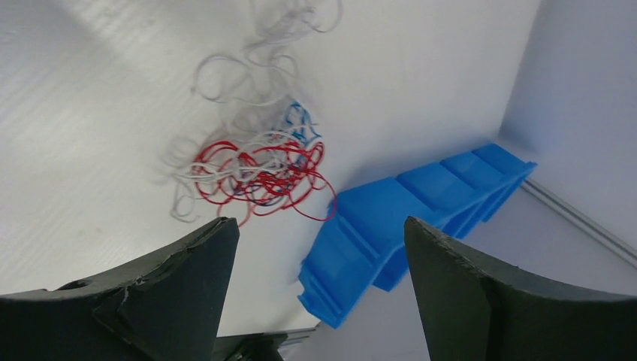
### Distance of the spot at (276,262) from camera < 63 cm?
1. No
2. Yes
2

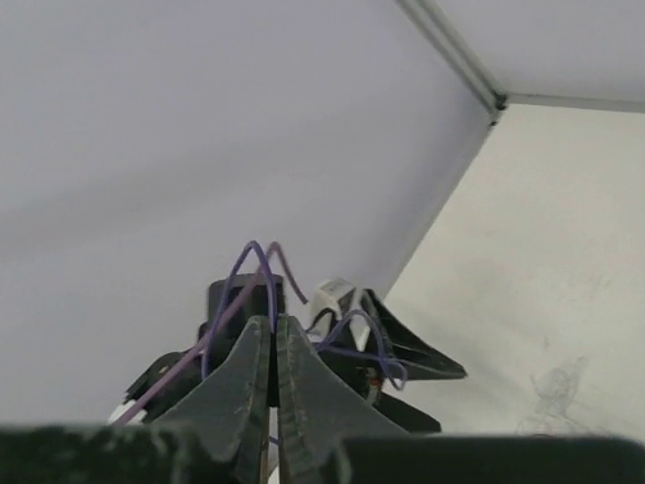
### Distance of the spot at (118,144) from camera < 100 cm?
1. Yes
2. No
1

